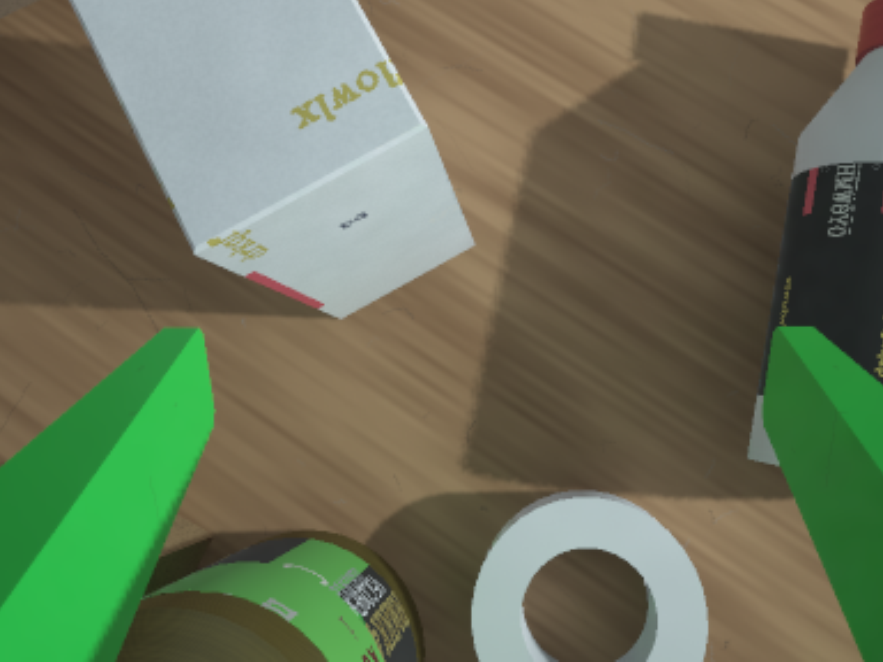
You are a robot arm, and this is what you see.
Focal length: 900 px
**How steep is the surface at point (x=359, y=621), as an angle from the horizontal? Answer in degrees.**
90

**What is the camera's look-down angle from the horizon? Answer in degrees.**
82

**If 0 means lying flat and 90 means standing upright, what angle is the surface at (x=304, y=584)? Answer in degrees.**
90

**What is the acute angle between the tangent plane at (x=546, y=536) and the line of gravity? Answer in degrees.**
90

